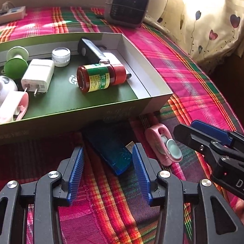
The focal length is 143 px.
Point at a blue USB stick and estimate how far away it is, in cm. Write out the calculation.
Pixel: (111, 150)
Edges: (93, 123), (128, 167)
Size in pixels = √((128 - 93)² + (167 - 123)²) = 56 px
Actual size ≈ 5.2 cm
Depth = focal length · actual size / size in pixels = 143 · 5.2 / 56 = 13.3 cm
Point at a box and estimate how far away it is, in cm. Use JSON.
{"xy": [52, 131], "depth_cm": 12.3}
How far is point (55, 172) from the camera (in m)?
0.080
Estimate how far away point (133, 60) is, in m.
0.214
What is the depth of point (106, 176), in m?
0.121
